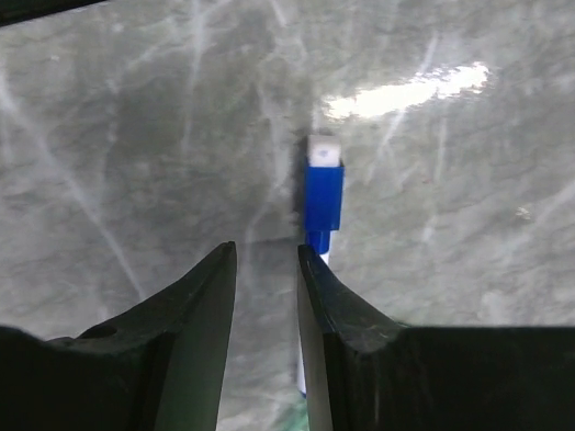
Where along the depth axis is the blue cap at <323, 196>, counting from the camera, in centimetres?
14.4 centimetres
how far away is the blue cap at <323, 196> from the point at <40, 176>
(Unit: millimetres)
98 millimetres
